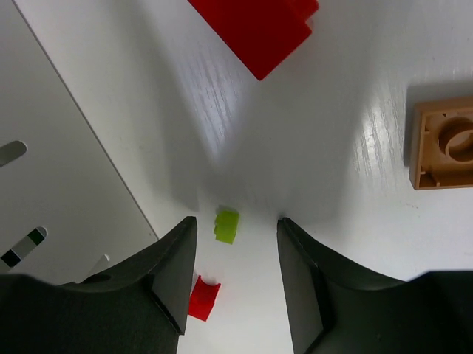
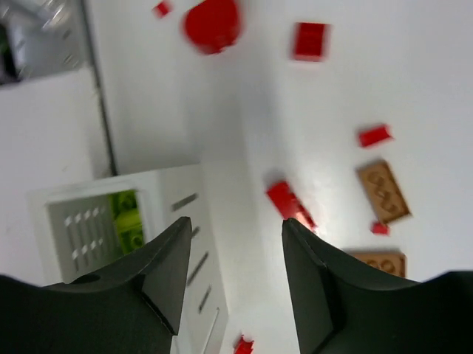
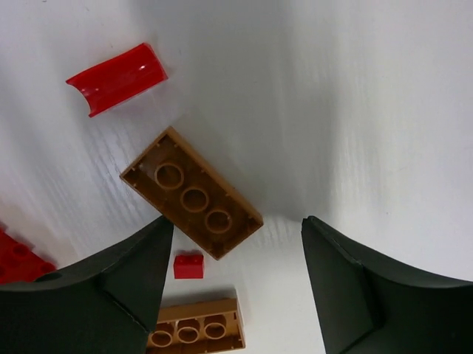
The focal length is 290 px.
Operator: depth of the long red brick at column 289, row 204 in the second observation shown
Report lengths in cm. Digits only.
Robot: 29.6
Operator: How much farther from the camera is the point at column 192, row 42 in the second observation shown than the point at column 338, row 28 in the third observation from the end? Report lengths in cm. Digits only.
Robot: 19.3
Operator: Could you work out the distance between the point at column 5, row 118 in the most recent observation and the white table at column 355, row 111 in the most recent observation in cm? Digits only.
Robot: 15.9
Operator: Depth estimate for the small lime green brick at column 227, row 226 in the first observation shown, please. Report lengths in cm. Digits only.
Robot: 15.2
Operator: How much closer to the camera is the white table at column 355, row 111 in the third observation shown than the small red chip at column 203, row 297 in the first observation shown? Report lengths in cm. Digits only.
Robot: 5.2
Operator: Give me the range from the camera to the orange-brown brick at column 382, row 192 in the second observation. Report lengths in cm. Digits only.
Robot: 30.5
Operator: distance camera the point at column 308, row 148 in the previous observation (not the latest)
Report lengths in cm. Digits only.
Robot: 31.7
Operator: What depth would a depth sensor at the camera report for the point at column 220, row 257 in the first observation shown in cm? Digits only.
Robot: 17.4
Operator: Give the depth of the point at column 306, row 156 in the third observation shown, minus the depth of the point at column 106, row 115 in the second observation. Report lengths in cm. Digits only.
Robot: -19.9
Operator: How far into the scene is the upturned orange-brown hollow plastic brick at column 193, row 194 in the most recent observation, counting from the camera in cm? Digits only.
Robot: 14.0
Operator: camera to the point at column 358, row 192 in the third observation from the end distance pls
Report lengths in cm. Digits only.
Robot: 13.0
